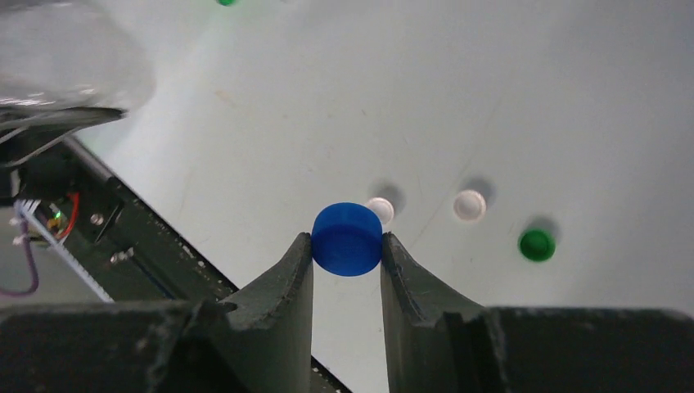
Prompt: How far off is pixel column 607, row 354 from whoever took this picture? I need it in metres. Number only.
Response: 0.031

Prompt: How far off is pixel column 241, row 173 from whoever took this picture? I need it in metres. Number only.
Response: 0.407

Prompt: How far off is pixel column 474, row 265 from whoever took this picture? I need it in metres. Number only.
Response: 0.341

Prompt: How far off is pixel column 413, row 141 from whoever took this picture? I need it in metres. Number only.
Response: 0.360

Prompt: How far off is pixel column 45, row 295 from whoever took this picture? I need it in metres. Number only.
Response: 0.467

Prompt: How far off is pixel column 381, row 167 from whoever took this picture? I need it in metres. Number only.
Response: 0.367

